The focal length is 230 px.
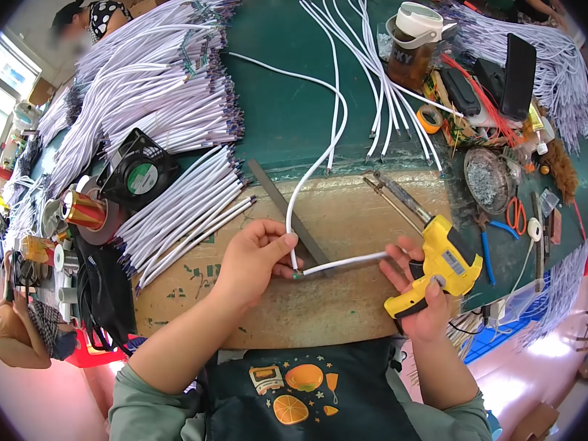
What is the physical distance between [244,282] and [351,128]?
30.4cm

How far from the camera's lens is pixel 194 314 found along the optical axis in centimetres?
23.9

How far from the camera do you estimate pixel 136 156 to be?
1.020ft

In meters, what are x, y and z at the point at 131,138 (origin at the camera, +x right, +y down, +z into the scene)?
(-0.262, -0.134, 0.280)

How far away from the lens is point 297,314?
32.0 centimetres

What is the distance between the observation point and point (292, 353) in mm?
290

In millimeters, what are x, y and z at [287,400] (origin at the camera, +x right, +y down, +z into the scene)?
(-7, 208, 202)

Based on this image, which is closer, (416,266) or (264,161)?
(416,266)

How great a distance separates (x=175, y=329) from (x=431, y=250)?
0.32 meters

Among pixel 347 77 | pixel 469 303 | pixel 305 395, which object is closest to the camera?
pixel 305 395

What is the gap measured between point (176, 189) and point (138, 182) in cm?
7.2

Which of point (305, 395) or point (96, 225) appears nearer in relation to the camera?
point (305, 395)

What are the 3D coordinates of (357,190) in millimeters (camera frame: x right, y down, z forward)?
(100, -47, 347)

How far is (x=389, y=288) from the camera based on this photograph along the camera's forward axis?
31.3cm

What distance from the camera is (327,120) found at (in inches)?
14.72

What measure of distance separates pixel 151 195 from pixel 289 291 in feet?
0.97

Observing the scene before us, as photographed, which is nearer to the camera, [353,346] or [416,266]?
[416,266]

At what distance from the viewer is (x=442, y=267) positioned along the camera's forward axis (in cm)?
20.4

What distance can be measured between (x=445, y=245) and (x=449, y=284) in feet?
0.16

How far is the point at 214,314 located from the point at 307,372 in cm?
14.5

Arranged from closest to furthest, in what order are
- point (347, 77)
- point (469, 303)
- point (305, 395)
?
point (305, 395), point (469, 303), point (347, 77)

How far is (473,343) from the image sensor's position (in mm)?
726

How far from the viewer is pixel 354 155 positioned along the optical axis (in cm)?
36.0
